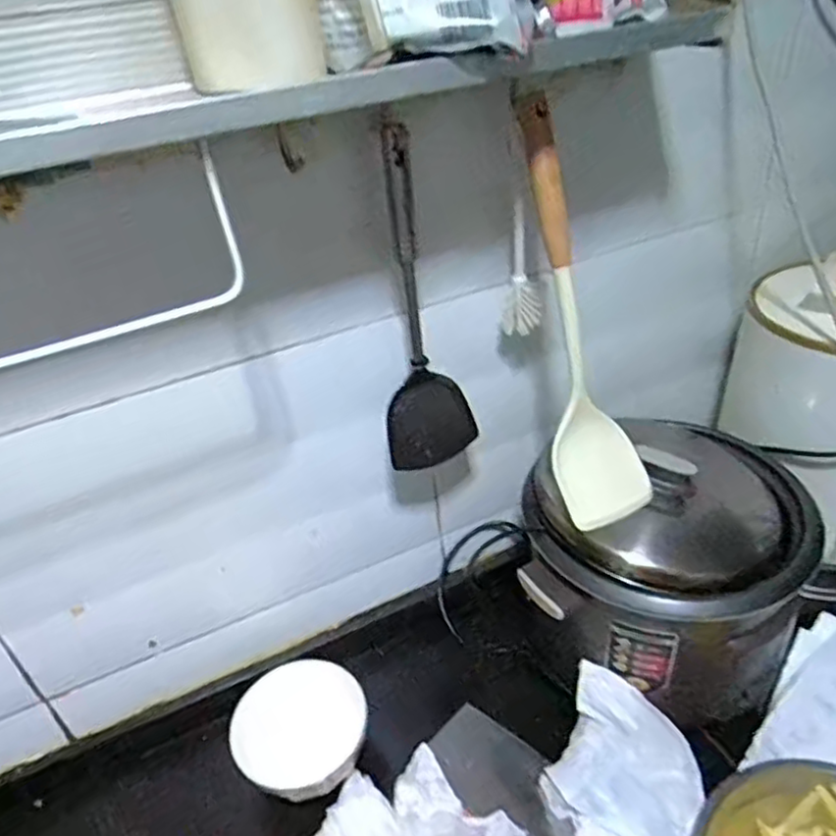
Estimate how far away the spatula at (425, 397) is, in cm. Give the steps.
Opposite edges: (397, 120), (436, 467)
True size across the view ≈ 31.1 cm
Size in the image = √((436 − 397)² + (467 − 120)²) = 349 px
Focal length ≈ 670 px
Distance = focal length × true size ÷ size in the image = 670 × 31.1 ÷ 349 = 59.7 cm
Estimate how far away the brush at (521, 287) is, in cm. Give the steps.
Opposite edges: (520, 193), (505, 335)
True size across the view ≈ 13.7 cm
Size in the image = √((520 − 505)² + (335 − 193)²) = 143 px
Distance = focal length × true size ÷ size in the image = 670 × 13.7 ÷ 143 = 64.2 cm
